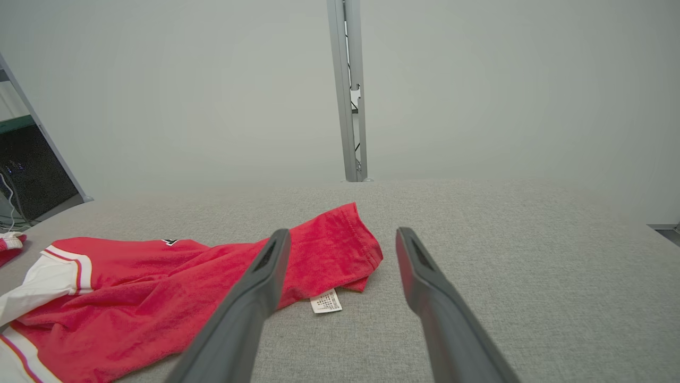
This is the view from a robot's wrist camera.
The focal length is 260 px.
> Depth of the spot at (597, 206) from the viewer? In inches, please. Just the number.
13.6
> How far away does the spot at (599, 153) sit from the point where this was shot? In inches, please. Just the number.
26.2
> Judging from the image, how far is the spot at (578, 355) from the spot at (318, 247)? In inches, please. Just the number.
8.6
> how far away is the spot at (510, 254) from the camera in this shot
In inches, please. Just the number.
10.8
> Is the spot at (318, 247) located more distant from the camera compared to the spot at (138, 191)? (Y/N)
N.
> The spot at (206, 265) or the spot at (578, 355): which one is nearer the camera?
spot at (578, 355)
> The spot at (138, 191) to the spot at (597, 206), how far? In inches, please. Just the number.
46.3
